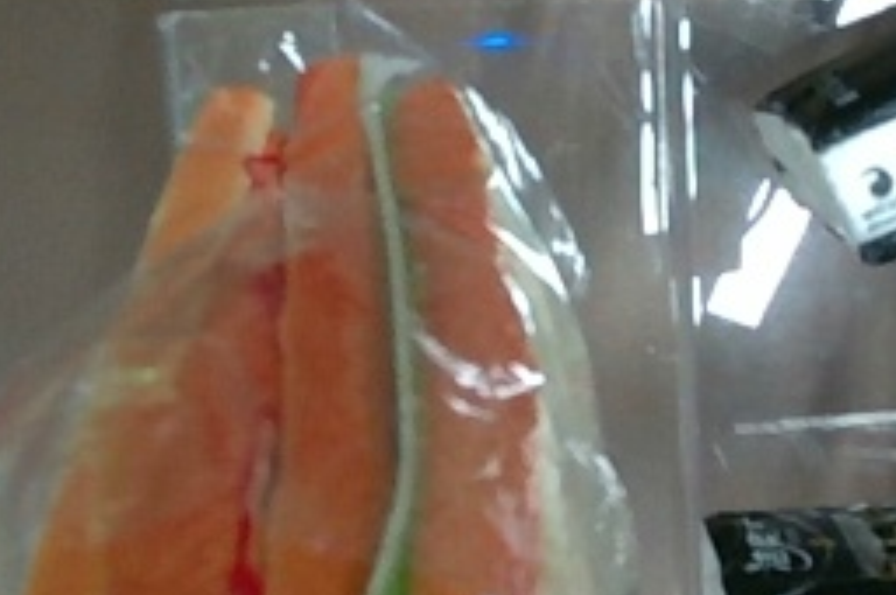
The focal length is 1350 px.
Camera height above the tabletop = 0.35 metres
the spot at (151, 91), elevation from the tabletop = 0.00 metres
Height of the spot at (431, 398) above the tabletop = 0.23 metres
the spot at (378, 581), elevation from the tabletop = 0.25 metres
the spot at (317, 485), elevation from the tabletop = 0.23 metres
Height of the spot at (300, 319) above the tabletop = 0.21 metres
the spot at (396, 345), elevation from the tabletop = 0.22 metres
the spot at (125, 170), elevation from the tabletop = 0.00 metres
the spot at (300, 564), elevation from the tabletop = 0.24 metres
